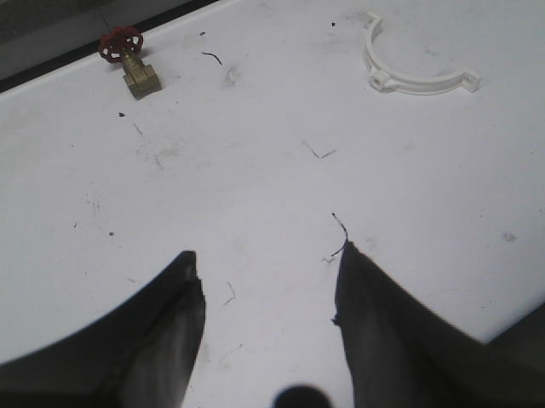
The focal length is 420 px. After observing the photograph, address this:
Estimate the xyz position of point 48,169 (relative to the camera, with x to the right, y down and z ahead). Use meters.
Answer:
(-0.229, -0.016, 0.429)

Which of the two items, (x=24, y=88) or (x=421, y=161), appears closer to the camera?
(x=421, y=161)

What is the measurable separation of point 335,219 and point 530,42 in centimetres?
30.7

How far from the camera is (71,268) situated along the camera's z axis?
1.215ft

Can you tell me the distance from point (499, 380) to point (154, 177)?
1.262ft

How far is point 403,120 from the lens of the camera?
1.390 ft

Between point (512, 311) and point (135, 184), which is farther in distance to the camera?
point (135, 184)

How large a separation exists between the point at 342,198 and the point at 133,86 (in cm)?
25.6

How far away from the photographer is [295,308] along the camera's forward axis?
1.100ft

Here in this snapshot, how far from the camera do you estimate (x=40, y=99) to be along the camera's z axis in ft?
1.574

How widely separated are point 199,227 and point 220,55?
223 mm

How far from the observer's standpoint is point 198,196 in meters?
0.398

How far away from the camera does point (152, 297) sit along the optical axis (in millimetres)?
92

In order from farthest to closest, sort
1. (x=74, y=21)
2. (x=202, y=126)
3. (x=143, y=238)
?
(x=74, y=21)
(x=202, y=126)
(x=143, y=238)

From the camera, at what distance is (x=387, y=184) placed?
1.270ft

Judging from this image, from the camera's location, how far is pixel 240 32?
1.685 ft

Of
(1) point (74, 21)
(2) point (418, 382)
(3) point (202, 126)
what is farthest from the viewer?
(1) point (74, 21)

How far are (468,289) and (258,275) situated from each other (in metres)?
0.168

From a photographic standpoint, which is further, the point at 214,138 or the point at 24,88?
the point at 24,88

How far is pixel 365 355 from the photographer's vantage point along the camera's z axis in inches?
3.78

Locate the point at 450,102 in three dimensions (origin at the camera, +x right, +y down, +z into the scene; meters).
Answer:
(0.182, -0.085, 0.430)

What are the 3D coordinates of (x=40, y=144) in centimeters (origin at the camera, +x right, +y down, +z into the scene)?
(-24.7, -4.3, 44.6)

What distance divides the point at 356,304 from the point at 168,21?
513mm
